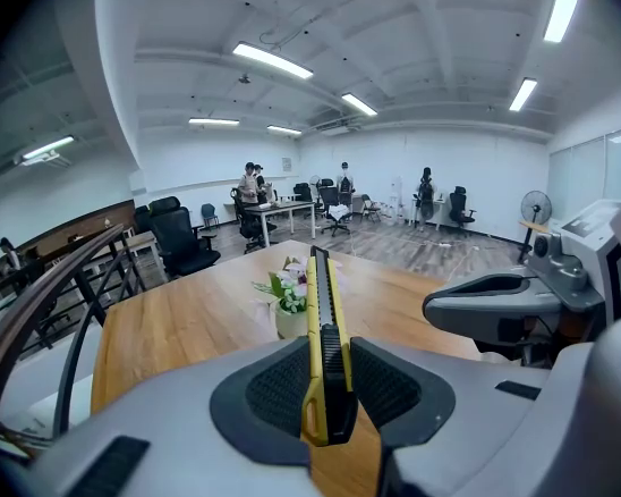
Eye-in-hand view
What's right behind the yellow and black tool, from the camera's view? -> A small pot of flowers with green leaves is right behind it.
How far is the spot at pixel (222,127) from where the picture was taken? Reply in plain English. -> Roughly 4.38 meters from the viewpoint.
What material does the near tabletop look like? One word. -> Wood
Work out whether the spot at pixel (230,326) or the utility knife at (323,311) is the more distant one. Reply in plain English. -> The spot at pixel (230,326), I'd say.
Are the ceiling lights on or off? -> The ceiling lights are on.
